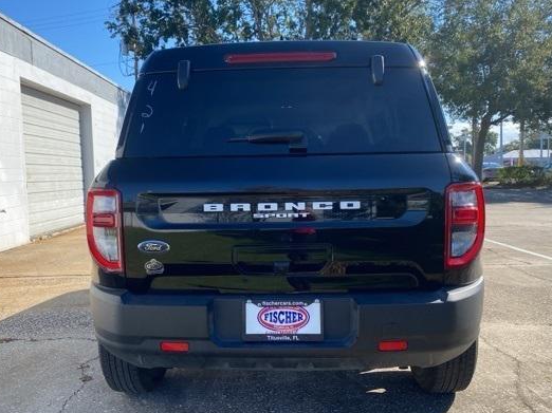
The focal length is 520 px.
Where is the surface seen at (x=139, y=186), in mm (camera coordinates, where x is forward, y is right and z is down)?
(2462, -651, -95)

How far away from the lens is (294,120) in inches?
109

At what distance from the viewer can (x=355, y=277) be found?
2.44 meters

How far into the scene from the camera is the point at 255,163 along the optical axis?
2.50 metres

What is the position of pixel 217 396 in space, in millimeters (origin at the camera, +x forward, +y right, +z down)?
(3286, -376, 1217)

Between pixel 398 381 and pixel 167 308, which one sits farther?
pixel 398 381

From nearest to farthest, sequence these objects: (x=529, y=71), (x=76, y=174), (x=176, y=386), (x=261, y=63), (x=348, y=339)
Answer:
1. (x=348, y=339)
2. (x=261, y=63)
3. (x=176, y=386)
4. (x=76, y=174)
5. (x=529, y=71)

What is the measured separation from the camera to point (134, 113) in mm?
2756

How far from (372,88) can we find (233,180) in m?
0.95

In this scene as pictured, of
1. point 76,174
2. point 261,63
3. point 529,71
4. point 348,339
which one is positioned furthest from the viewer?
point 529,71

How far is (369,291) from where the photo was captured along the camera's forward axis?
2.45 m

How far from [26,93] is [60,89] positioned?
126 centimetres

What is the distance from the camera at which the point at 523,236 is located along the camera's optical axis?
1071 centimetres

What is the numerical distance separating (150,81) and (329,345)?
5.53 ft

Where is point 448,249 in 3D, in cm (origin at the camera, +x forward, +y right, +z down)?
(244, 81, 20)

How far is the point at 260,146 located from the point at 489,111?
1056 inches

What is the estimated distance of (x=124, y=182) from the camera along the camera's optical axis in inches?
97.7

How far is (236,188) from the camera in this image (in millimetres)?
2429

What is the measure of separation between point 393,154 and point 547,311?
3.59 m

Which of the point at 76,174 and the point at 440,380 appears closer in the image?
the point at 440,380

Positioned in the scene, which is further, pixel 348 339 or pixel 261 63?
pixel 261 63

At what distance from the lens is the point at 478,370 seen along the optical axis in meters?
3.66

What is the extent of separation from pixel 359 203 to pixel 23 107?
9.96m
